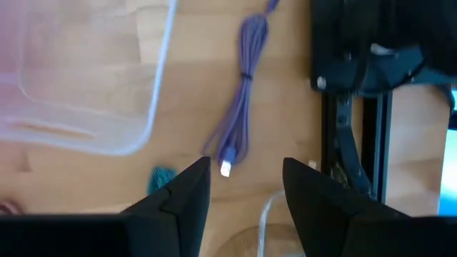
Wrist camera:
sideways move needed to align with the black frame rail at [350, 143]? It comes to 0.120 meters to the right.
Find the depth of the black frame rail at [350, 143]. About 0.245 meters.
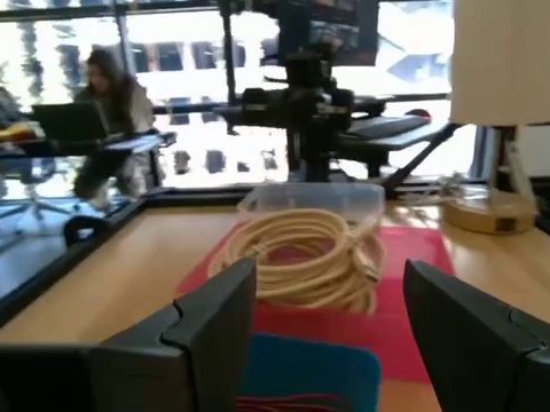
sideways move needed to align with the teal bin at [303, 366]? It comes to 0.004 meters to the left.
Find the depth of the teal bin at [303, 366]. About 0.269 meters.
